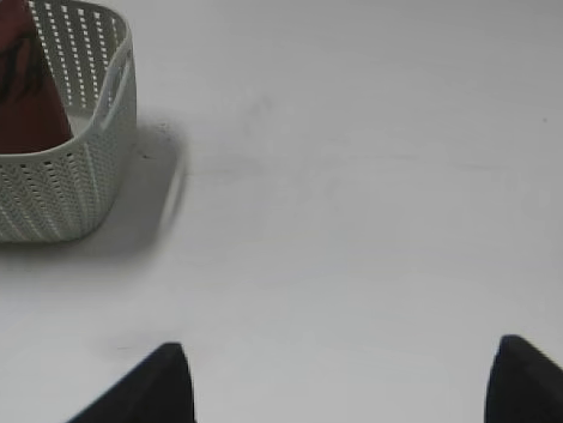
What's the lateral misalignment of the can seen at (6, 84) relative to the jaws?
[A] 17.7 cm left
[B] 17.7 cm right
[A] 17.7 cm left
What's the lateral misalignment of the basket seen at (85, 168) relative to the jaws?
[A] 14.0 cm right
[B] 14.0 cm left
[B] 14.0 cm left
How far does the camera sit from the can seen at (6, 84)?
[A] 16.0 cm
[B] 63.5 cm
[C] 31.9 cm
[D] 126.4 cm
[C] 31.9 cm
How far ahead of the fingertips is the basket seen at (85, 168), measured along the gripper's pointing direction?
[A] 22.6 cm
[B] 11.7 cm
[A] 22.6 cm
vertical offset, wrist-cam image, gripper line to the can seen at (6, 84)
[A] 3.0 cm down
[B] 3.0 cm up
[B] 3.0 cm up
